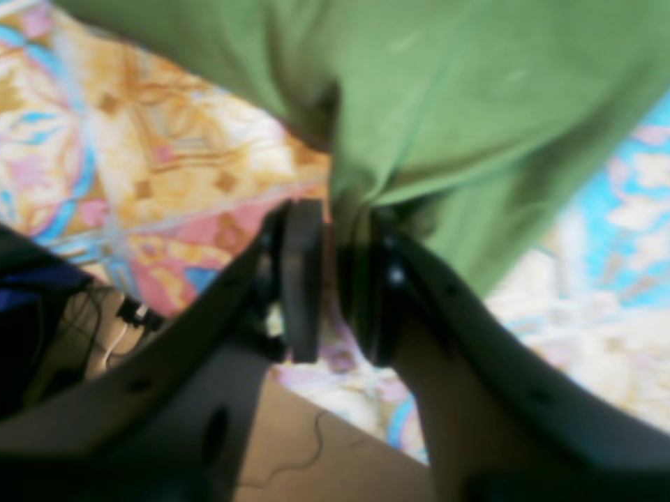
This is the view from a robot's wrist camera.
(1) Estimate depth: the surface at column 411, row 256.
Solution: Approx. 3.6 inches
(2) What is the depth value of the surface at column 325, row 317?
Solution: Approx. 6.4 inches
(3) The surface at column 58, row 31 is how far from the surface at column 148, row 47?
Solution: Approx. 1.3 inches
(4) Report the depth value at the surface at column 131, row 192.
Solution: Approx. 6.1 inches
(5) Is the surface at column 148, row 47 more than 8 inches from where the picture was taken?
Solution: No
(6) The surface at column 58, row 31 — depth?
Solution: Approx. 5.6 inches
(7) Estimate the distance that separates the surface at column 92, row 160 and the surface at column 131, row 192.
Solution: Approx. 0.7 inches
